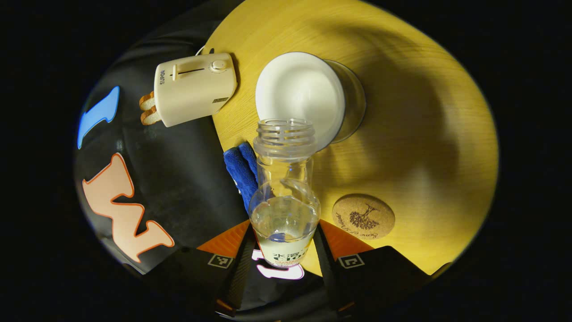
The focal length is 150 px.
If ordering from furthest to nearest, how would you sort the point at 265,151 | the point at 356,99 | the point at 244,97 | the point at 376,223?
the point at 244,97 > the point at 376,223 > the point at 356,99 > the point at 265,151

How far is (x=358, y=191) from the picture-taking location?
6.17 inches

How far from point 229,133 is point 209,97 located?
0.152 meters

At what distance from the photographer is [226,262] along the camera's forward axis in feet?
0.198

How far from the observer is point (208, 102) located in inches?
9.19

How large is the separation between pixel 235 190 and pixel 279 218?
1.420 ft

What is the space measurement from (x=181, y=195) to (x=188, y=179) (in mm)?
65

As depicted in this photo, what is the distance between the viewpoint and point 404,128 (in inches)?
3.68

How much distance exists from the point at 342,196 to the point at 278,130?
146mm

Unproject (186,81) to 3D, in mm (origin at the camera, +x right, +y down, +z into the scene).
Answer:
(-168, -154, 159)

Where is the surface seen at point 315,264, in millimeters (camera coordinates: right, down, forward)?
(95, 377, 347)

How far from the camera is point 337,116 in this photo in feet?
0.290

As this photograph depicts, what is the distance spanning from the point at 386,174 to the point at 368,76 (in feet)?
0.374

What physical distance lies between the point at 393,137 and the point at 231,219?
545mm

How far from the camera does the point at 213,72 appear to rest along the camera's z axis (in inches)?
7.24

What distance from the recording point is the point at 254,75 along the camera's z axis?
20.0 centimetres

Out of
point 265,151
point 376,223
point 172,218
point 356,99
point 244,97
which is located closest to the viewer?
point 265,151

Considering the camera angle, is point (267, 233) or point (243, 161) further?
point (243, 161)

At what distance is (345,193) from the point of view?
172 mm

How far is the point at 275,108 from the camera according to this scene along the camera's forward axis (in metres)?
0.130

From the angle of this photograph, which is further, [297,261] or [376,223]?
[376,223]

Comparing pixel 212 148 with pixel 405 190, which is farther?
pixel 212 148

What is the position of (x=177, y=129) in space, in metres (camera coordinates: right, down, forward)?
(-0.348, -0.118, 0.351)
